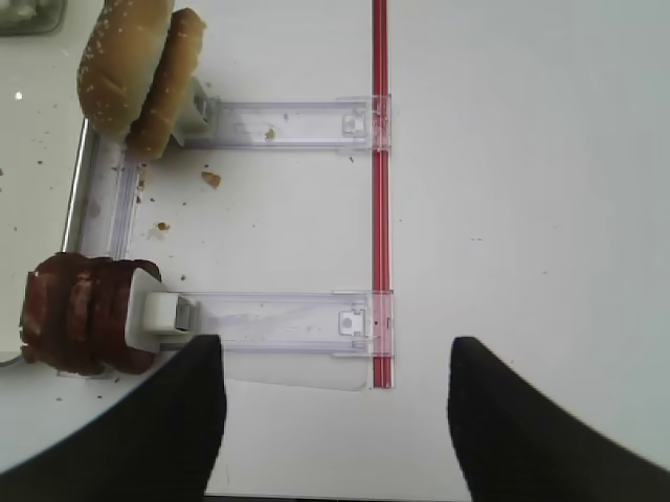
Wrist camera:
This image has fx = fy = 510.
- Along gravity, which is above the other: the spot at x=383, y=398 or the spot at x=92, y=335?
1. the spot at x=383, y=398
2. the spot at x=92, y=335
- 2
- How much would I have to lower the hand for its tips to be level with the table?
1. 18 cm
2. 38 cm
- 1
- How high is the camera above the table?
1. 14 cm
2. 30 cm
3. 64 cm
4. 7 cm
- 2
